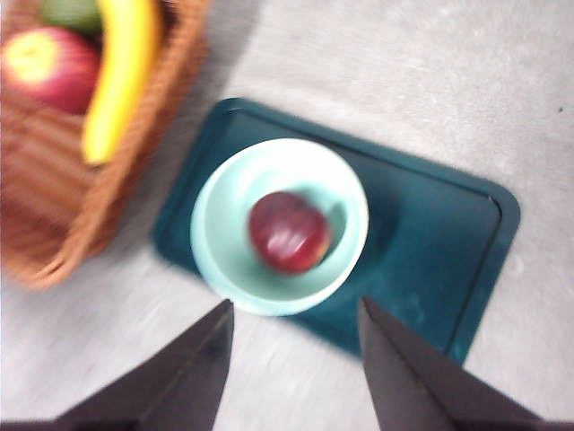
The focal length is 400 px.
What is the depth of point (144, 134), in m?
0.319
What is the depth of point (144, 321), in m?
0.346
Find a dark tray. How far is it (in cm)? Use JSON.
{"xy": [443, 224], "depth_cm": 30.6}
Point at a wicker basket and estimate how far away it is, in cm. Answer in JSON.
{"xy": [63, 204], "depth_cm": 37.9}
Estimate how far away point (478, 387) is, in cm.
7.5
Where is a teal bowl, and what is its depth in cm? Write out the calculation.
Location: (300, 166)
Edge pixels: (208, 180), (350, 270)
Size in pixels = sqrt((350 - 208)^2 + (270 - 180)^2) = 168 px
Actual size: about 12.1 cm
Distance = focal length * actual size / size in pixels = 400 * 12.1 / 168 = 28.8 cm
